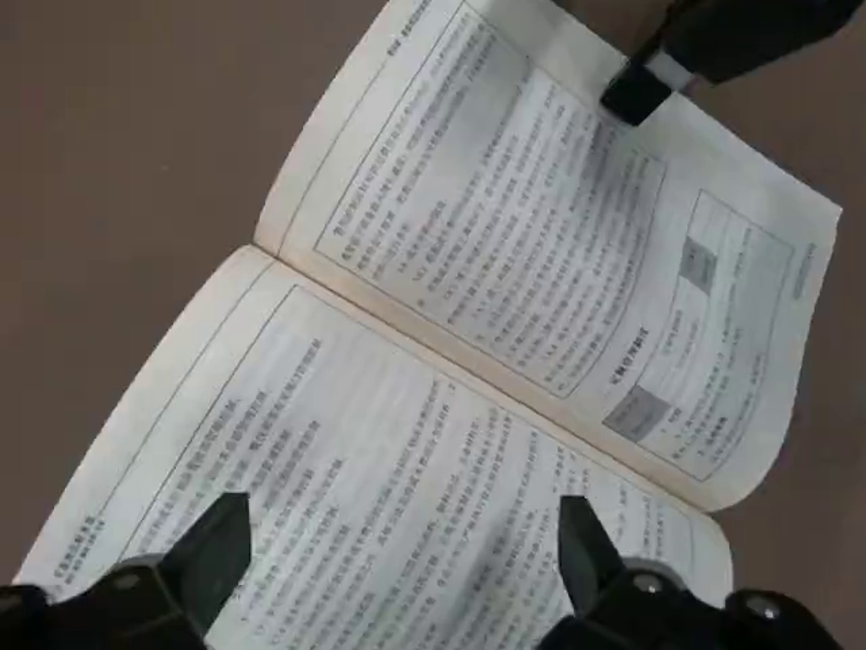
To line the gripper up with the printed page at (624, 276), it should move 0.085m to the right and 0.065m up.
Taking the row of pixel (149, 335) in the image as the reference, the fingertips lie below it.
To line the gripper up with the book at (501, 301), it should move 0.033m to the right and 0.056m up.
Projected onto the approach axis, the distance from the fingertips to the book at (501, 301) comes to 0.057m.
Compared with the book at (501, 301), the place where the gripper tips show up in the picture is lower.
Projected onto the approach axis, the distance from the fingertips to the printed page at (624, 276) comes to 0.071m.
